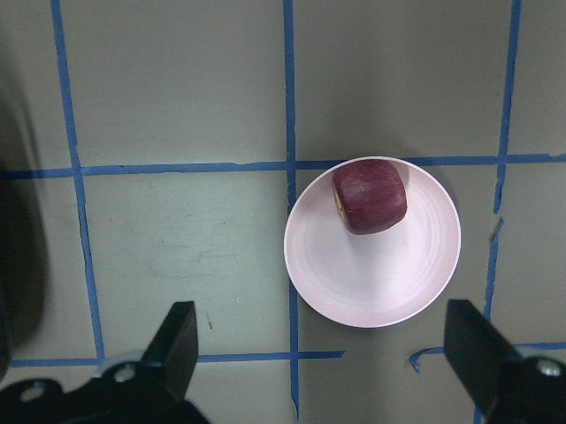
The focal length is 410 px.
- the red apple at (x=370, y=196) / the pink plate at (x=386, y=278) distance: 14.2 centimetres
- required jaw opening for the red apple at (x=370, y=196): 6.7 centimetres
